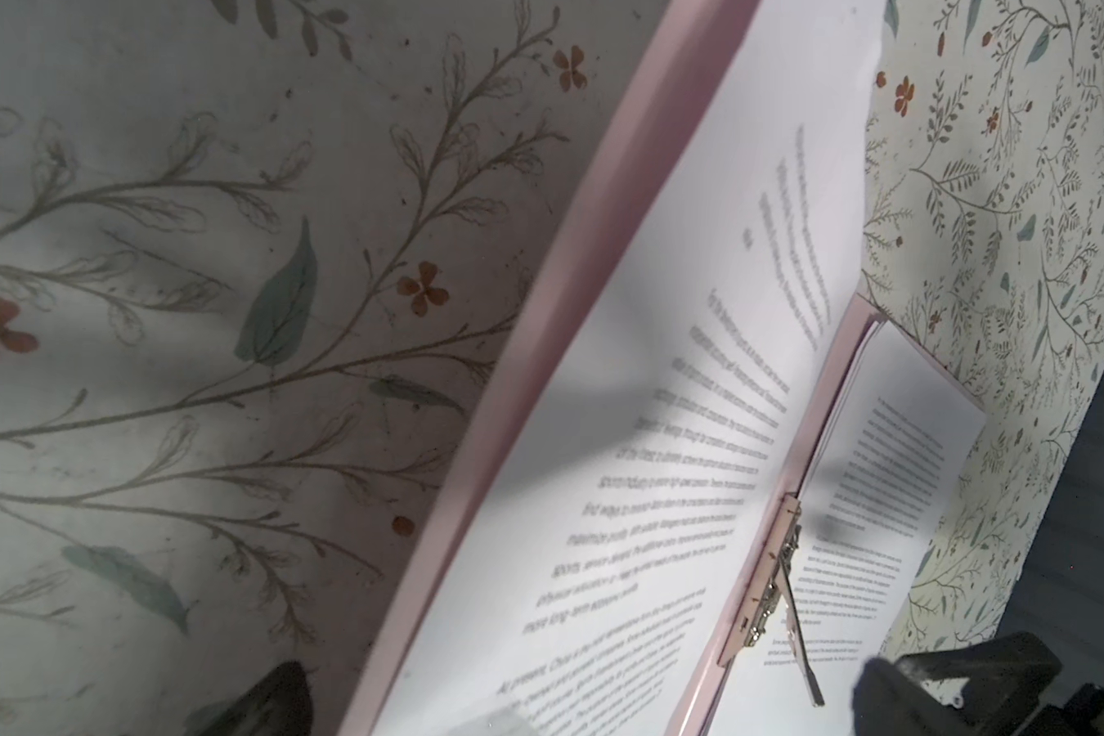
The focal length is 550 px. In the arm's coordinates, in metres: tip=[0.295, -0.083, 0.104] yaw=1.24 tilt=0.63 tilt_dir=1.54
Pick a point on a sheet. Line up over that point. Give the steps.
Sheet: at (904, 426)
Where the gripper would land: (399, 482)
Error right in the image ≈ 0.325 m
Error up in the image ≈ -0.056 m, after correcting for the viewing angle (in raw pixels, the point is above the landing spot)
Image right, in the arm's axes = (cos(yaw), sin(yaw)) = (cos(1.24), sin(1.24)) = (0.325, 0.946)
Image up, in the arm's axes = (-sin(yaw), cos(yaw)) = (-0.946, 0.325)
Move = error right × image right + error up × image up = 0.325 × (0.325, 0.946) + (-0.056) × (-0.946, 0.325) = (0.159, 0.289) m
New position = tip + move = (0.295, -0.083) + (0.159, 0.289) = (0.454, 0.206) m
Length of the move = √(0.159² + 0.289²) = 0.330 m
Lined up before moving (within 0.02 m)? 0.330 ≥ 0.02, so no
